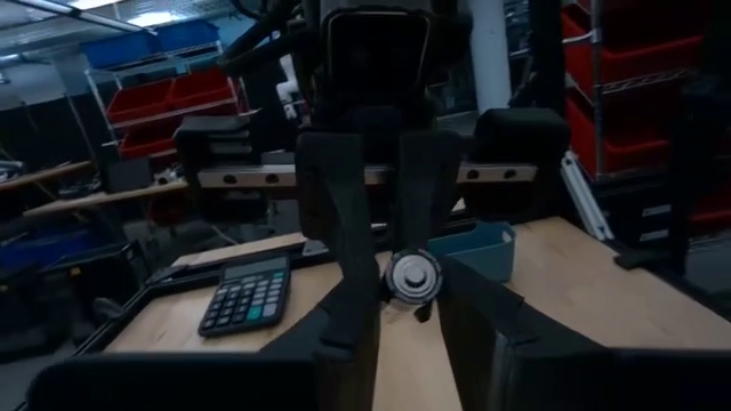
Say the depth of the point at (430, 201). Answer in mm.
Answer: Approximately 148 mm
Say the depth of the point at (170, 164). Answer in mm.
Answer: Approximately 2957 mm
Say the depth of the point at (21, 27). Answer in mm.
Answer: Approximately 3380 mm
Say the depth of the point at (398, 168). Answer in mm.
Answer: Approximately 164 mm
